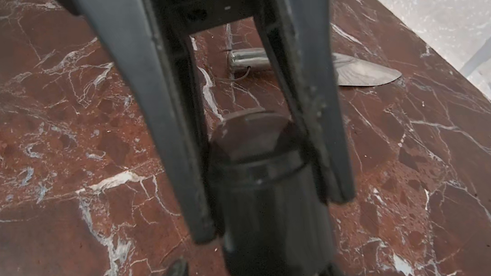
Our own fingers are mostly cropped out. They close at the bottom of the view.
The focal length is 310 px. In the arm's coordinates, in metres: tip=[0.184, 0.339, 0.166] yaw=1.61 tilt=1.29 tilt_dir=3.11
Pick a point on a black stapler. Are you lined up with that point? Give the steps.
Black stapler: pixel (267, 197)
Going straight down, the gripper lands at: (245, 274)
Error right in the picture ≈ -0.007 m, ignoring height (the point only appears right of the landing spot because of the viewpoint)
Error up in the picture ≈ -0.003 m
Picture right, in the arm's axes = (cos(yaw), sin(yaw)) = (cos(1.61), sin(1.61)) = (-0.039, 0.999)
Picture up, in the arm's axes = (-sin(yaw), cos(yaw)) = (-0.999, -0.039)
Move = error right × picture right + error up × picture up = -0.007 × (-0.039, 0.999) + (-0.003) × (-0.999, -0.039) = (0.003, -0.007) m
Goal = tip + move = (0.184, 0.339) + (0.003, -0.007) = (0.187, 0.332) m
Distance to move = √(0.003² + (-0.007)²) = 0.008 m
Lined up (within 0.02 m)? 0.008 < 0.02, so yes
